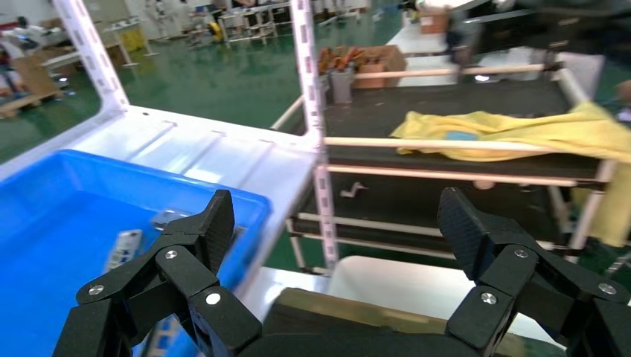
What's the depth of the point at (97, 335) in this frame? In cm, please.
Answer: 7.6cm.
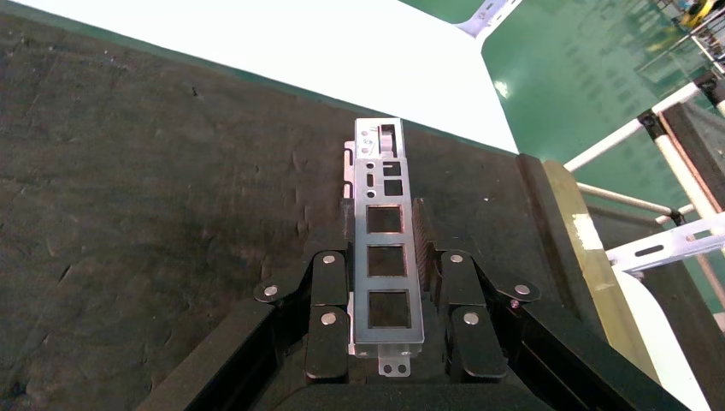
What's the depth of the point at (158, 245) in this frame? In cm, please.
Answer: 15.1cm.
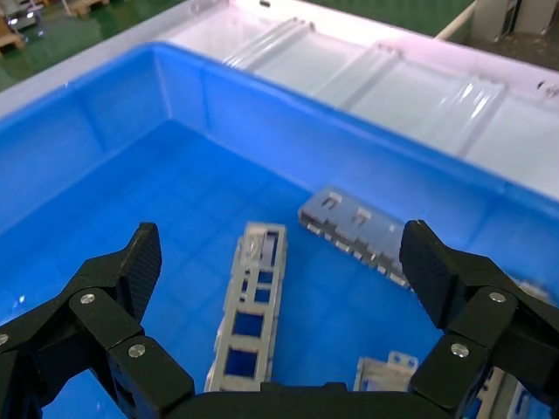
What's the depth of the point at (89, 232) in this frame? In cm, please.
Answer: 26.7cm.
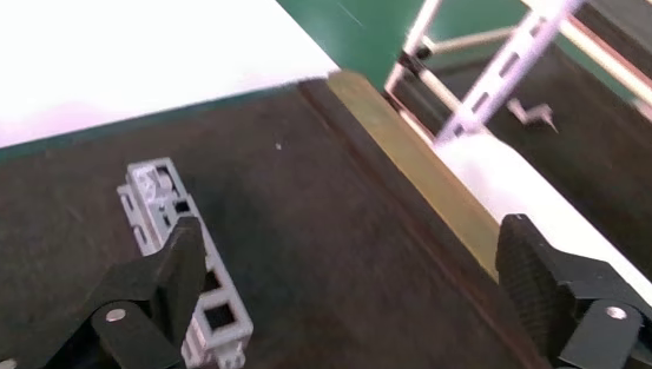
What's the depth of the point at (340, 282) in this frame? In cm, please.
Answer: 31.3cm.
